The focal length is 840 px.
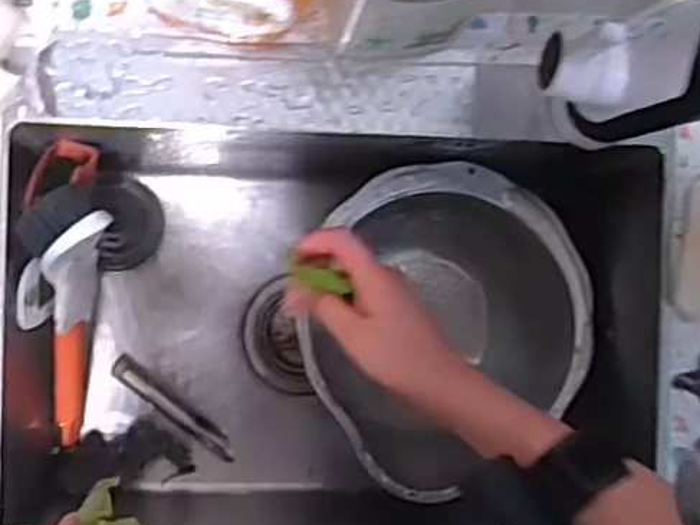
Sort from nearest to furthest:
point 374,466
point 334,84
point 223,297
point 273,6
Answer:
1. point 273,6
2. point 334,84
3. point 374,466
4. point 223,297

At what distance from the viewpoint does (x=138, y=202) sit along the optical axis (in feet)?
2.277

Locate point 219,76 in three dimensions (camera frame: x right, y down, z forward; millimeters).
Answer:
(-88, -125, 557)

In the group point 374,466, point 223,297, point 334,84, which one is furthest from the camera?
point 223,297

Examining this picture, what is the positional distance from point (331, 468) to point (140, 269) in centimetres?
26.1

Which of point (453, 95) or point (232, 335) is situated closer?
point (453, 95)

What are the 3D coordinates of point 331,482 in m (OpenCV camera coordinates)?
(-0.019, 0.209, 0.796)

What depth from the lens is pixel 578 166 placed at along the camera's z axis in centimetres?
83.0

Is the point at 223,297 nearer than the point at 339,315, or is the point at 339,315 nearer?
the point at 339,315

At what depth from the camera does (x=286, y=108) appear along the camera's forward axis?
0.567m

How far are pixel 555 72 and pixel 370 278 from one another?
0.539 feet

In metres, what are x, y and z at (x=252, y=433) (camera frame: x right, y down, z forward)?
(-0.090, 0.156, 0.757)

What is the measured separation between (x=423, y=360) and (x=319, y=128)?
0.561 ft

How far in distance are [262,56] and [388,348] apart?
0.215 m

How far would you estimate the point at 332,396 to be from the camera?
0.642 meters

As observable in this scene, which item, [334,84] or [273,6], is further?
[334,84]

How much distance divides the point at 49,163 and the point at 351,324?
0.251 meters

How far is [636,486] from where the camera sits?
476mm

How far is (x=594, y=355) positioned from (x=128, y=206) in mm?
393

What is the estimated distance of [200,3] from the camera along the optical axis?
0.508 metres

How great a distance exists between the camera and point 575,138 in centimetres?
58.6

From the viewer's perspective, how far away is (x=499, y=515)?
0.469 meters

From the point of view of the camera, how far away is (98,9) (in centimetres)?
54.6
